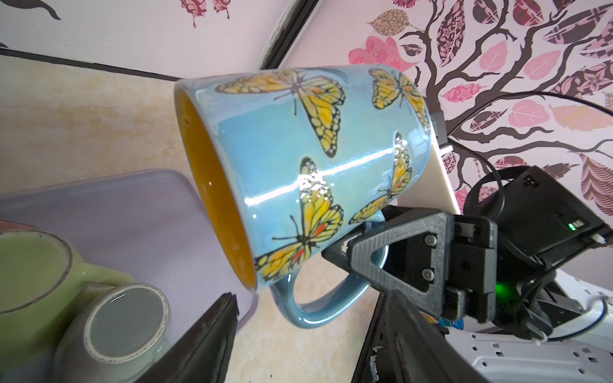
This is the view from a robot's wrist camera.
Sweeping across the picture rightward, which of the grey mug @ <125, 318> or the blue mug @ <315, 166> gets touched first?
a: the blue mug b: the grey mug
b
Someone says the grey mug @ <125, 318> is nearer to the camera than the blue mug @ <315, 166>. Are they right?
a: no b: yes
a
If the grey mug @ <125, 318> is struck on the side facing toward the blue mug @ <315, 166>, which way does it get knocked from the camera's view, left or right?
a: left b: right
a
